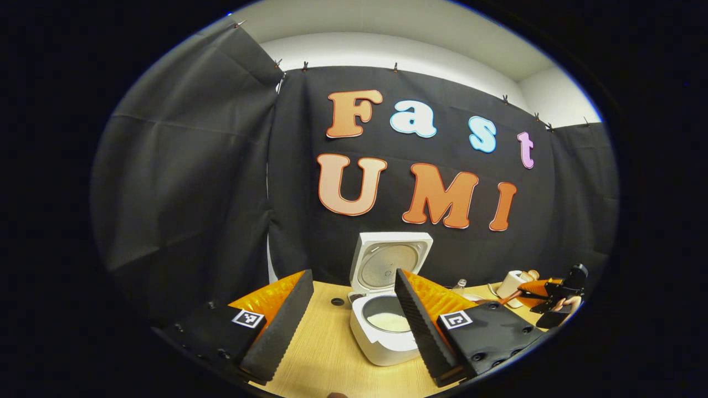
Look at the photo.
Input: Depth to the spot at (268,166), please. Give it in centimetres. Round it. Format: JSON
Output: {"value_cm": 88}
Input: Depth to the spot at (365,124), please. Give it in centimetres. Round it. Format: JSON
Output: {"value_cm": 81}
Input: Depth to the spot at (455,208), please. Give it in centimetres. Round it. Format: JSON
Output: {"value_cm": 77}
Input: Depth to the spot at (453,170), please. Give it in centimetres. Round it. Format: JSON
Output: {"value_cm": 76}
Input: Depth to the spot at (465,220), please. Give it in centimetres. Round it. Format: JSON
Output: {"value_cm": 77}
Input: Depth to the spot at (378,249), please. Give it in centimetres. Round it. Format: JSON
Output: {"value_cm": 46}
